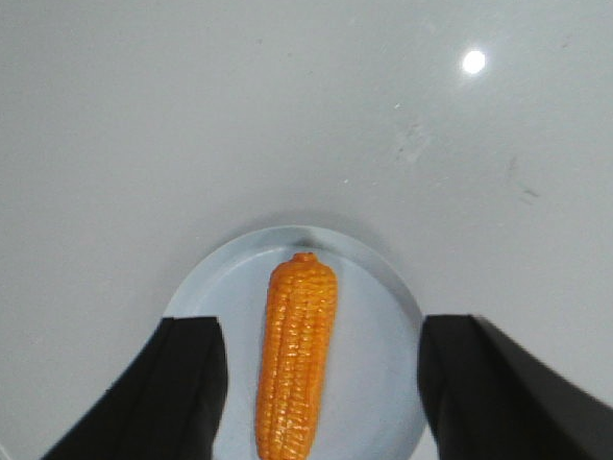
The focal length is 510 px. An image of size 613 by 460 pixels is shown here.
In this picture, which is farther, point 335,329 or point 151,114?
point 151,114

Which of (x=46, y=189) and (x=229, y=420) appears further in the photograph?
(x=46, y=189)

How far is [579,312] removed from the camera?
334 mm

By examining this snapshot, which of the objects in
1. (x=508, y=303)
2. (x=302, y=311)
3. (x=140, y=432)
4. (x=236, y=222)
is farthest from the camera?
(x=236, y=222)

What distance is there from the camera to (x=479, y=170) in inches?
13.84

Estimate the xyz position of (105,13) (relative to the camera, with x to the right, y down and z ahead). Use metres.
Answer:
(-0.154, -0.167, 0.395)

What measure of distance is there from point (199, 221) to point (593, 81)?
290mm

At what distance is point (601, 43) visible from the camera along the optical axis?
1.158 ft

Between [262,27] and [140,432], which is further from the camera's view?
[262,27]

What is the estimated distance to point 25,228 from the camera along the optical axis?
14.98 inches

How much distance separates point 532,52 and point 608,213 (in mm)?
121

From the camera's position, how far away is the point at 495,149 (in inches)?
13.86

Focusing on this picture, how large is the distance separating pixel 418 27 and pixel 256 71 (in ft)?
0.397

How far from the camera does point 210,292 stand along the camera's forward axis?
0.360 meters

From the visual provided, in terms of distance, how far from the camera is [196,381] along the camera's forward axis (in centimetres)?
8.9

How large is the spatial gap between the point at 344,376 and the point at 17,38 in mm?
356

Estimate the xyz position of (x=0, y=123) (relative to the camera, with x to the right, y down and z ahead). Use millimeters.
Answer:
(-233, -81, 393)

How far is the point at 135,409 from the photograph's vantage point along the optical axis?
3.25 inches

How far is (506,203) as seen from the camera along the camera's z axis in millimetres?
347

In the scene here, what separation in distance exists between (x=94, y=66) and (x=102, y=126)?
1.92 inches

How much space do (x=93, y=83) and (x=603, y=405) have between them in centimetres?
39.8

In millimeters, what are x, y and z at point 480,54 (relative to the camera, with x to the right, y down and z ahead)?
(123, -124, 361)

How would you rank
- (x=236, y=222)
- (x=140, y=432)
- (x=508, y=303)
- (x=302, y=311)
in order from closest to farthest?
1. (x=140, y=432)
2. (x=302, y=311)
3. (x=508, y=303)
4. (x=236, y=222)
